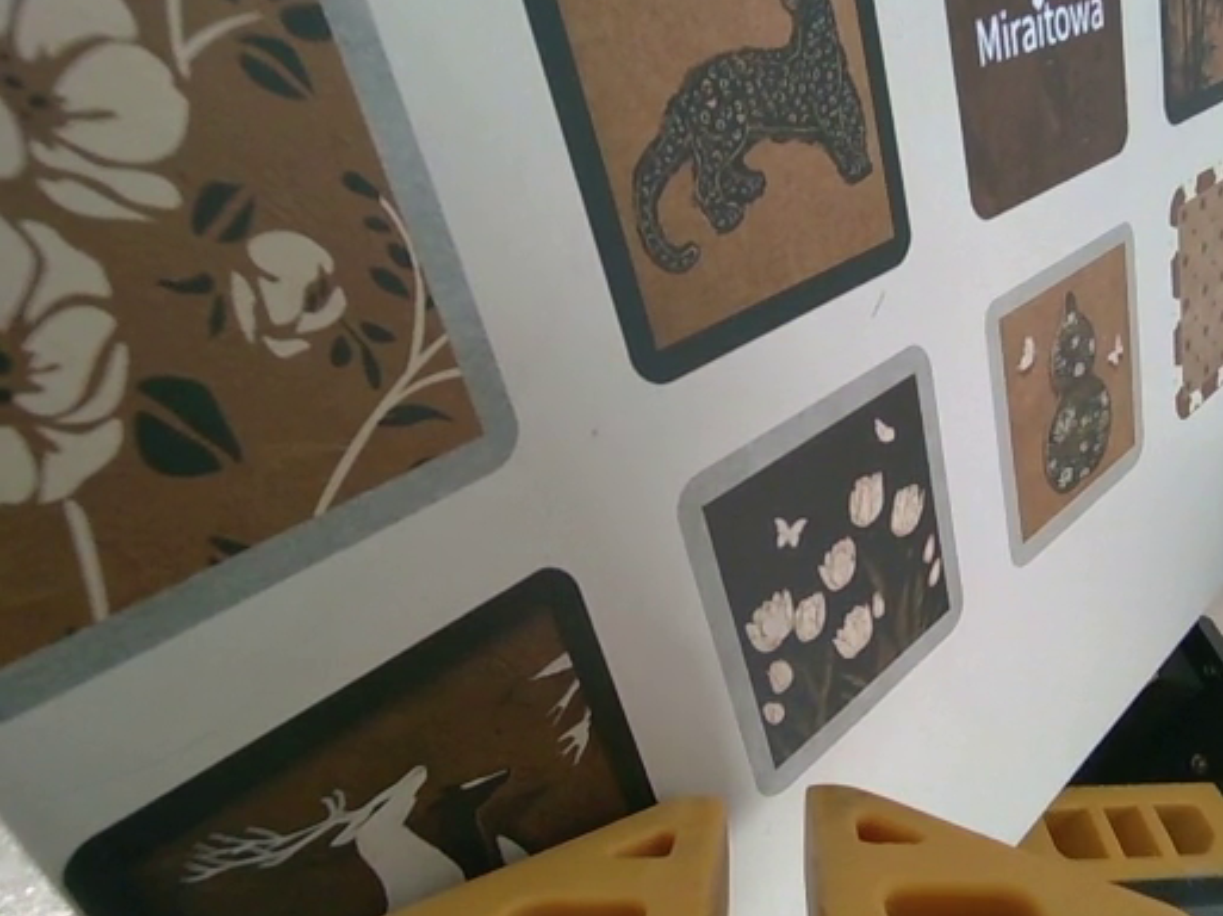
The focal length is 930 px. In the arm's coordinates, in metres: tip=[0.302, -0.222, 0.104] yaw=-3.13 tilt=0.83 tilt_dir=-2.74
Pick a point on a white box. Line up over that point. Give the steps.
White box: pixel (573, 437)
Going straight down, the gripper lands at: (725, 811)
Gap right in the picture ≈ -0.019 m
Gap up in the picture ≈ 0.040 m
Picture right, in the arm's axes = (cos(yaw), sin(yaw)) = (cos(-3.13), sin(-3.13)) = (-1.000, -0.012)
Picture up, in the arm's axes = (-sin(yaw), cos(yaw)) = (0.012, -1.000)
Move = gap right × picture right + gap up × picture up = -0.019 × (-1.000, -0.012) + 0.040 × (0.012, -1.000) = (0.019, -0.040) m
New position = tip + move = (0.302, -0.222) + (0.019, -0.040) = (0.321, -0.262) m
Distance to move = √(0.019² + (-0.040)²) = 0.044 m
Lined up before the move (within 0.02 m)? 0.044 ≥ 0.02, so no
